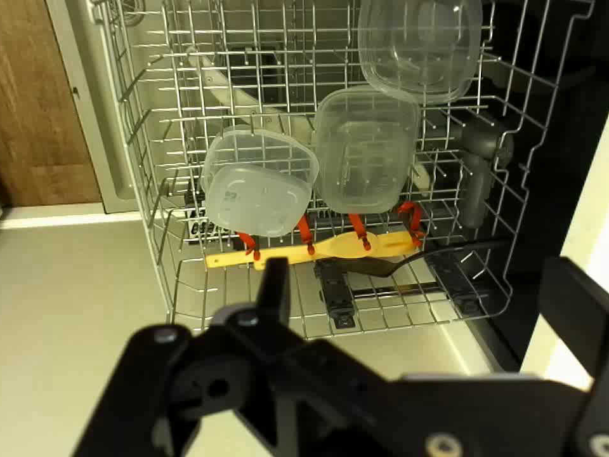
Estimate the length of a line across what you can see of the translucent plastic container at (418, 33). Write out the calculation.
Actual size ≈ 15.6 cm
Edge pixels: (360, 52), (479, 52)
Size in the image = 479 - 360 = 119 px
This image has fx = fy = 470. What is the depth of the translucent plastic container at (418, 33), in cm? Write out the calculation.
Depth = focal length * actual size / size in the image = 470 * 15.6 / 119 = 61.6 cm
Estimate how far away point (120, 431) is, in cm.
8.1
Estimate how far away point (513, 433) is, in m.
0.08
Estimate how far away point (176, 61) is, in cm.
66.6
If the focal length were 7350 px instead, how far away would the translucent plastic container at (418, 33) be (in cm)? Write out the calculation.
Depth = focal length * actual size / size in the image = 7350 * 15.6 / 119 = 963.5 cm
